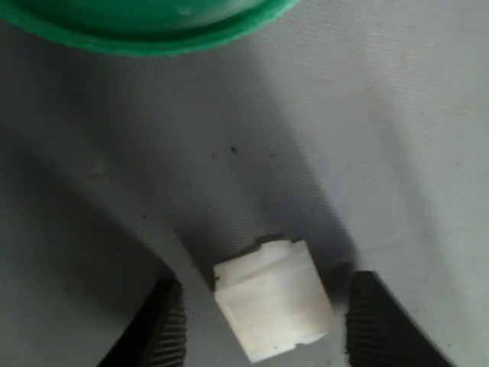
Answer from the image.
* **the small white boxy plastic terminal - width:** 0.026 metres.
* **the round dark-green plastic lid or the small white boxy plastic terminal farther away:** The small white boxy plastic terminal.
